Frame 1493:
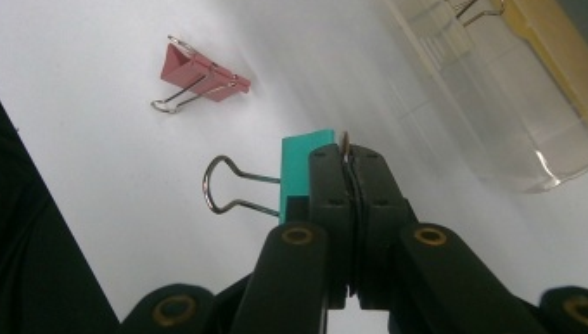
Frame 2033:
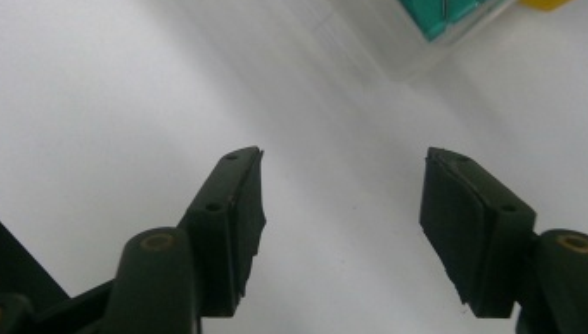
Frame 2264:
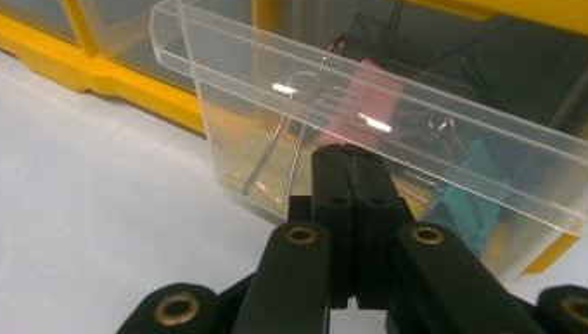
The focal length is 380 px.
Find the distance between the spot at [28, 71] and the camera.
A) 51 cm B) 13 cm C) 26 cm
C) 26 cm
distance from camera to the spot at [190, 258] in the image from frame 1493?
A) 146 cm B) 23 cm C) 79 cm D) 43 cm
B) 23 cm
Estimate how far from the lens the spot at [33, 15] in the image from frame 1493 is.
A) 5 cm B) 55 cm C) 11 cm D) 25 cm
D) 25 cm
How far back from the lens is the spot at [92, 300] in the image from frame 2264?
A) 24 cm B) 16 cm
B) 16 cm
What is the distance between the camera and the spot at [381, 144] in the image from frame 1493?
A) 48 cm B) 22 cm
B) 22 cm
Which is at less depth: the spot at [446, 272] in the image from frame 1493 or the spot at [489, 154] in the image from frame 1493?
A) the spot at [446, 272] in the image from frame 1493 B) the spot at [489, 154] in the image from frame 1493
A) the spot at [446, 272] in the image from frame 1493
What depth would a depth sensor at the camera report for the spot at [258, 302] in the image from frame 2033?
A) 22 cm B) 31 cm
A) 22 cm
